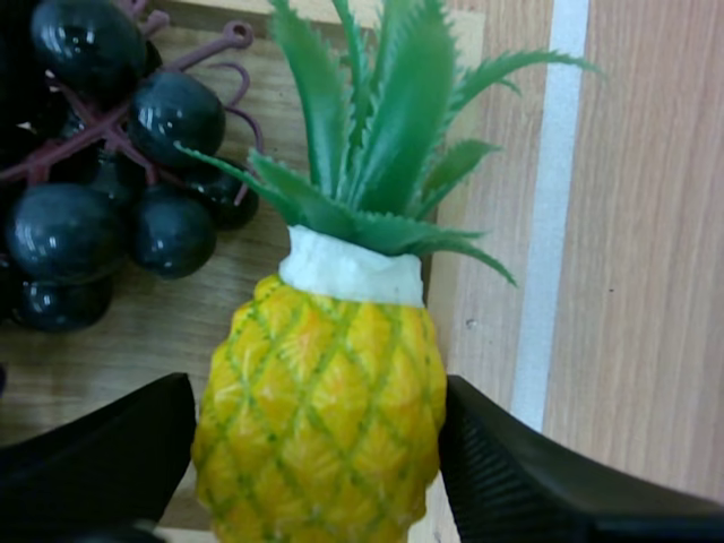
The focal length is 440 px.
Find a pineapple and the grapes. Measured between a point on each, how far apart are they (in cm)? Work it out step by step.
Pineapple: pixel (321, 419), depth ≈ 8.0 cm
Grapes: pixel (172, 114), depth ≈ 9.5 cm
Difference in the image plane ≈ 7.0 cm
Depth difference = 9.5 - 8.0 = 1.5 cm
Distance = √(difference in the image plane² + depth difference²) = √(7.0² + 1.5²) = 7.2 cm
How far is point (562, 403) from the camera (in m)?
0.15
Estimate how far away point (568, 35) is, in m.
0.14
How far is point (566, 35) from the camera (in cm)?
14.3
